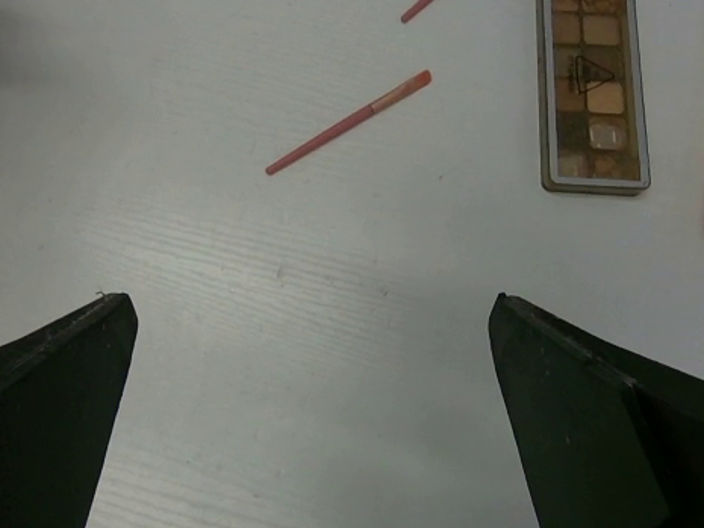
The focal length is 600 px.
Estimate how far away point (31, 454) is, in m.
0.096
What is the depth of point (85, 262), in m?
0.311
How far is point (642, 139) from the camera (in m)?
0.305
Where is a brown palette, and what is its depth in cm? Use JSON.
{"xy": [591, 91], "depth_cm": 31.6}
